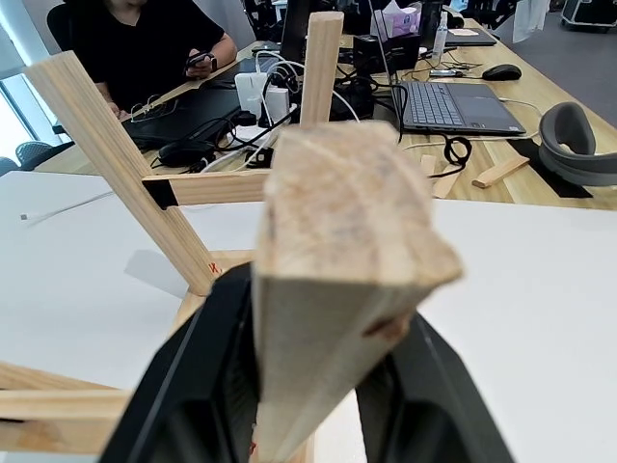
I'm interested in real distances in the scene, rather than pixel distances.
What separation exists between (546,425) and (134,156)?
35.9cm

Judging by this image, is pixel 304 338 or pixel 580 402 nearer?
pixel 304 338

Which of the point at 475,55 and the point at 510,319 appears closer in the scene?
the point at 510,319

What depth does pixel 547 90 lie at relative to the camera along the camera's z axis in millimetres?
688

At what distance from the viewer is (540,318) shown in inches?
10.92

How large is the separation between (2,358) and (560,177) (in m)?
0.717

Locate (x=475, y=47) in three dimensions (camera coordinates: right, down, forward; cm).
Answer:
(54.8, -65.5, 95.3)

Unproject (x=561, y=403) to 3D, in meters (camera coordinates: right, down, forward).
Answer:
(0.199, 0.122, 0.227)

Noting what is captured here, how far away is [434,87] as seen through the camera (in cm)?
70.1

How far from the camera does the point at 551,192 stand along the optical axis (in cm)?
41.3

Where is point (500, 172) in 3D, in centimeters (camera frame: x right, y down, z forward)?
(29.7, -11.7, 45.1)

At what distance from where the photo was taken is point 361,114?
24.73 inches

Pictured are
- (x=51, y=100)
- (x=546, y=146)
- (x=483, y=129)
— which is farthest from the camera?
(x=483, y=129)

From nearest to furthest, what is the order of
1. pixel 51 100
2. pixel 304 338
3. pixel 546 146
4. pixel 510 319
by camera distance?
pixel 304 338 → pixel 51 100 → pixel 510 319 → pixel 546 146

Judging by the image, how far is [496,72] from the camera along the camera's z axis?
2.410 feet

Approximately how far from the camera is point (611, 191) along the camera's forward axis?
41.0 cm

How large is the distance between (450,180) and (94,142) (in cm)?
43.7

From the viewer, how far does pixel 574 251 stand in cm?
33.1

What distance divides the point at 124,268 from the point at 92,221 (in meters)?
0.123

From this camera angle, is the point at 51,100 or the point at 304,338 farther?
the point at 51,100

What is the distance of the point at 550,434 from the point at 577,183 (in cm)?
37.0

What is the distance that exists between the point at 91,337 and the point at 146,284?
0.227 ft

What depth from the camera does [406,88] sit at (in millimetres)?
692
